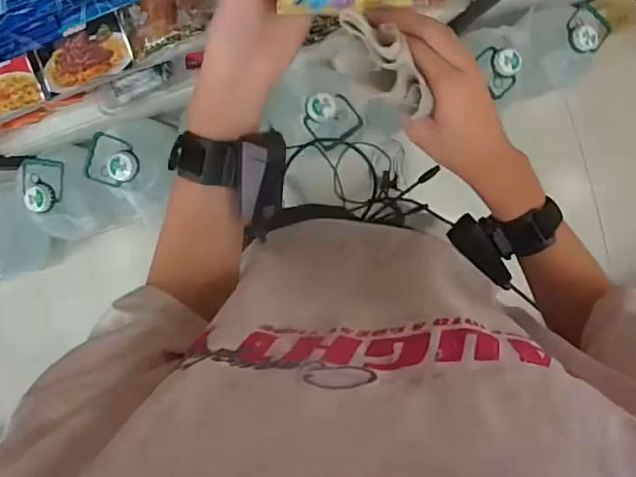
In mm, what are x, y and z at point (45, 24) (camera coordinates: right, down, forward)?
(-262, -193, 445)

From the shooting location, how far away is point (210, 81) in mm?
388

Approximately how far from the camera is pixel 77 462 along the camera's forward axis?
0.714ft

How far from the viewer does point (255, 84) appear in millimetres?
396

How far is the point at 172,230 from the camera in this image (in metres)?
0.435

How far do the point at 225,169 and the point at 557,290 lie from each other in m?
0.302

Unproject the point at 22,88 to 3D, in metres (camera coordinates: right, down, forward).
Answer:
(-0.475, -0.222, 0.759)

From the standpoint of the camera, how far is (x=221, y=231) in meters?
0.437

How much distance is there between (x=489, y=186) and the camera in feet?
1.396

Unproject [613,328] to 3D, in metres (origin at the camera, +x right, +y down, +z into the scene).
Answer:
(0.220, 0.074, 0.370)

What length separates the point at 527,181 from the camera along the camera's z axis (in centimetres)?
43.7

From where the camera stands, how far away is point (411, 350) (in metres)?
0.316

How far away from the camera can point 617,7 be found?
4.176 feet
